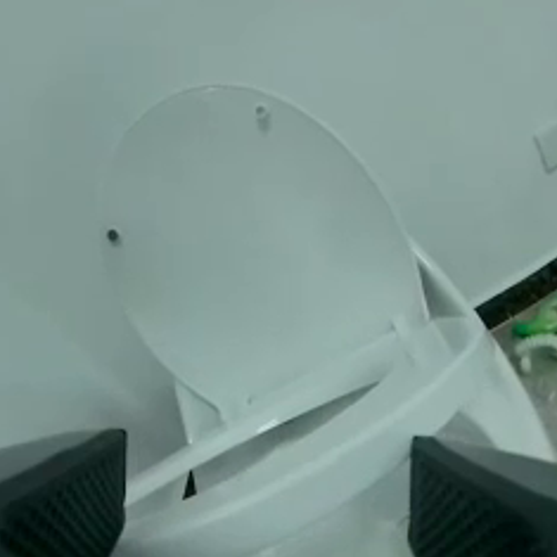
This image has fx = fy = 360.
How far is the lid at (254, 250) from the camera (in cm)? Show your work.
Actual size ≈ 38.6 cm
Edges: (180, 92), (311, 371)
Size in pixels = sqrt((311 - 180)^2 + (371 - 92)^2) = 308 px
Distance from the camera = focal length * actual size / size in pixels = 360 * 38.6 / 308 = 45.1 cm
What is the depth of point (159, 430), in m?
1.027
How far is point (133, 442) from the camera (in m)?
0.918
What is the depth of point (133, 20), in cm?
57.8
